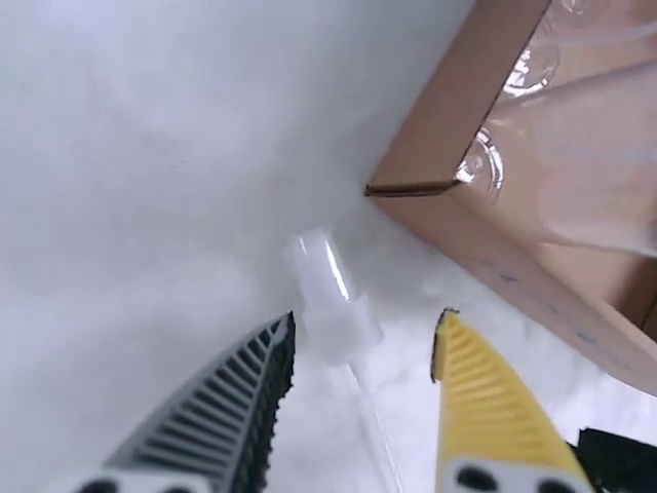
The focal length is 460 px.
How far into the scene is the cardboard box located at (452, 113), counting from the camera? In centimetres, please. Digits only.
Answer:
14.2
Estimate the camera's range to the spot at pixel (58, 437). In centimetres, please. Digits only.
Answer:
14.2
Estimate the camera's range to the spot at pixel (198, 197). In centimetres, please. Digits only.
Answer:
15.2
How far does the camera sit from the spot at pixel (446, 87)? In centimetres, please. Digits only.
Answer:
15.9
